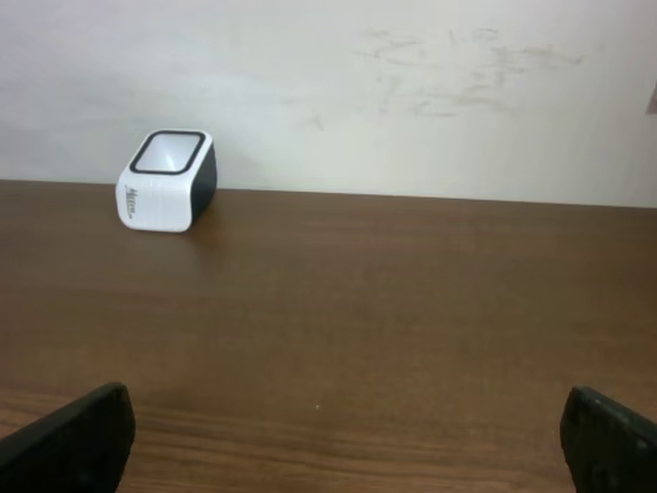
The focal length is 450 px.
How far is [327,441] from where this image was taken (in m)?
0.283

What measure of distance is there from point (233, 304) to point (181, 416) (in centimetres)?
12.5

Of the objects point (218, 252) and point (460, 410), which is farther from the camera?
point (218, 252)

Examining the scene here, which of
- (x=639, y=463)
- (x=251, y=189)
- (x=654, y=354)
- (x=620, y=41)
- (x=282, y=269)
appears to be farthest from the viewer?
(x=251, y=189)

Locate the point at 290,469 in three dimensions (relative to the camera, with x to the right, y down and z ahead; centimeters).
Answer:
(-2.2, 13.4, 26.8)

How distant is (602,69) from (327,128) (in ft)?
1.147

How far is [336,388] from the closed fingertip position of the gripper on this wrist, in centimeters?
23.6

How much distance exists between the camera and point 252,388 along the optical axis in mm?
323

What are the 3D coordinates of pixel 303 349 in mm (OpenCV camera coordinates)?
(-20, 82, 356)

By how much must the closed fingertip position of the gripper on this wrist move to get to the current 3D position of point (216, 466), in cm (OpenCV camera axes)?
(-7.0, 9.8, 17.5)

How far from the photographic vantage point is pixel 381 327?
0.379 meters

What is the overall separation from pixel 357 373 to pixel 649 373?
225mm

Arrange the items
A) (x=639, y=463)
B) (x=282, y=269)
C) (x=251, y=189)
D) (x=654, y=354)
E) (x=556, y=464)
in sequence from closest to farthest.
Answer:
1. (x=639, y=463)
2. (x=556, y=464)
3. (x=654, y=354)
4. (x=282, y=269)
5. (x=251, y=189)

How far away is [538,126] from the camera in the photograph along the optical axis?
0.568 m

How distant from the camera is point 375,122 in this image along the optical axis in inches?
23.20

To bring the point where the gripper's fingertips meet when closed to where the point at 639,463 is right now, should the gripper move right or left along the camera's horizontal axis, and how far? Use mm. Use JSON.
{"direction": "right", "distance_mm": 47}

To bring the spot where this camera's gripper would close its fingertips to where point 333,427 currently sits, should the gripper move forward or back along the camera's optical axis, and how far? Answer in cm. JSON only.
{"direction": "forward", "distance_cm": 19.7}

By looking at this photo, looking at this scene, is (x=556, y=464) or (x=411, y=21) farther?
(x=411, y=21)

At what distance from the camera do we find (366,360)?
1.135 ft

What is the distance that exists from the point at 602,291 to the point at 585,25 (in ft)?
1.038

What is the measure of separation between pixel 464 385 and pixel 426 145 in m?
0.365

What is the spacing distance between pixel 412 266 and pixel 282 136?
27.2 centimetres

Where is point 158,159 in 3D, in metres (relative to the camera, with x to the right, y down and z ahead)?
(-0.205, -0.105, 0.541)

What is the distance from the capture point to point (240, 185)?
655 mm

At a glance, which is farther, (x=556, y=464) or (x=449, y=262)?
(x=449, y=262)

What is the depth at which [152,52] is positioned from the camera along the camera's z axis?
577 millimetres

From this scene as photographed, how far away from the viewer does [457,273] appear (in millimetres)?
455
